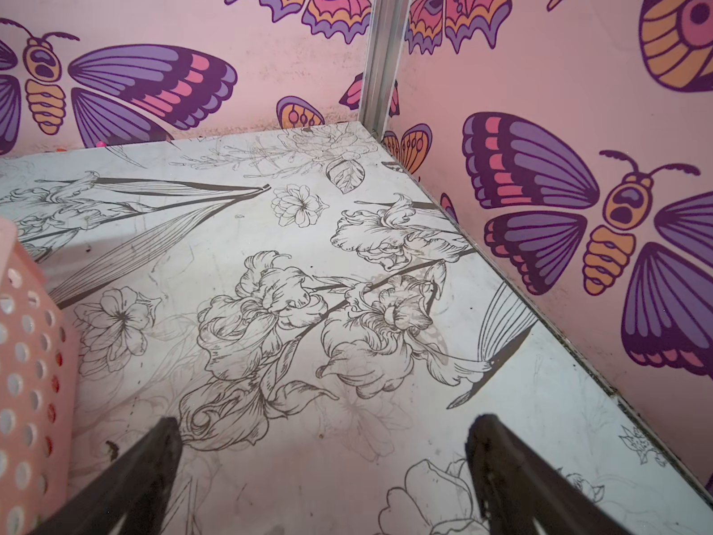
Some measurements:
(1) Depth of the surface at [296, 173] from the viewer? Use cm. Answer in a sentence.
Solution: From the viewpoint of this photo, the surface at [296, 173] is 33.2 cm away.
(2) Tell me which of the surface at [410, 373] and the surface at [453, 200] sits nearer to the lens. Answer in a sentence.
Solution: Looking at the surface at [410, 373] and the surface at [453, 200], what sits nearer the lens is the surface at [410, 373].
(3) Tell me: the surface at [199, 270] or the surface at [29, 151], which is nearer the camera? Answer in a sentence.
Solution: In the depth comparison of the surface at [199, 270] and the surface at [29, 151], the closer one is the surface at [199, 270].
(4) Camera distance of the surface at [515, 44]? Use cm. Answer in a sentence.
Solution: Looking through the camera, the surface at [515, 44] is about 27.2 cm away.
(5) What depth does the camera see the surface at [313, 191] at? Use cm. Answer in a sentence.
Solution: The estimated depth of the surface at [313, 191] from the camera is 31.5 cm.
(6) Based on this photo, what's the distance between the surface at [515, 44] and the surface at [410, 373]? Use cm. Answer in a sentence.
Solution: The surface at [410, 373] lies at a distance from the surface at [515, 44] of about 27.3 cm.
